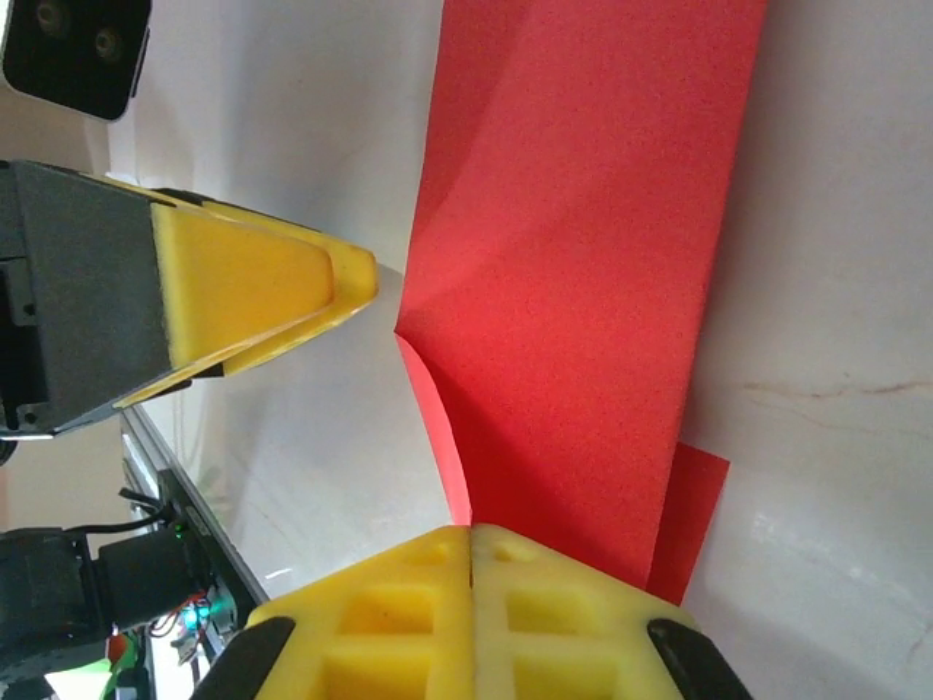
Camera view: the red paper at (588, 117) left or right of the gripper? right
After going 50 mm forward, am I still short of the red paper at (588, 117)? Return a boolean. true
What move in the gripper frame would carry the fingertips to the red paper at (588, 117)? right by 25 mm, then up by 62 mm, then forward by 65 mm
